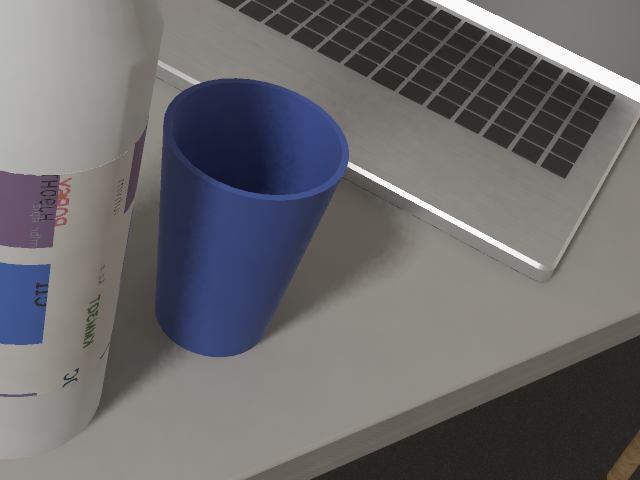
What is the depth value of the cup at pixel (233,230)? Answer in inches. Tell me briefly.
The cup at pixel (233,230) sits 16.9 inches from the camera.
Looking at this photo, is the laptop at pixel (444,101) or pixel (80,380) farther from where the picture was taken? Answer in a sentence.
In this photo, of the laptop at pixel (444,101) and pixel (80,380), the more distant one is the laptop at pixel (444,101).
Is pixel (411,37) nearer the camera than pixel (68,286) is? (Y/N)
N
